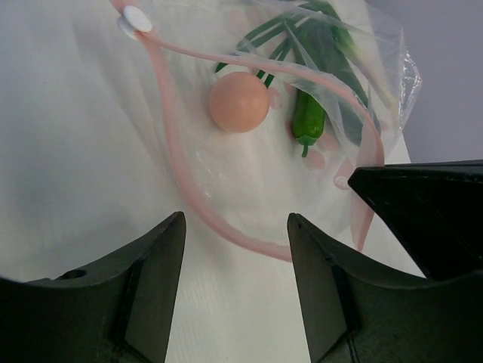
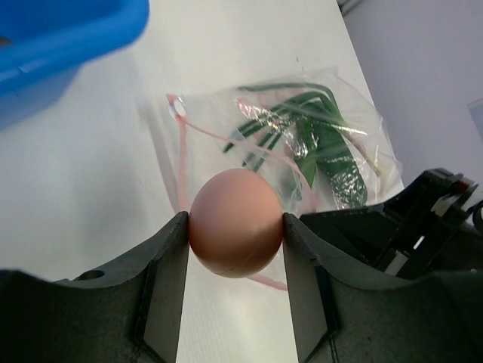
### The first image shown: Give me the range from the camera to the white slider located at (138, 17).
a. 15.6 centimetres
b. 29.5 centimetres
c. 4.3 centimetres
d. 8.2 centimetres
a. 15.6 centimetres

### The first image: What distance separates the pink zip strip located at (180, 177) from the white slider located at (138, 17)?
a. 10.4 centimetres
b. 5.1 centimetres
a. 10.4 centimetres

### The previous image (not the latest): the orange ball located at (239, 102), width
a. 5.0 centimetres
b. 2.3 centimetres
a. 5.0 centimetres

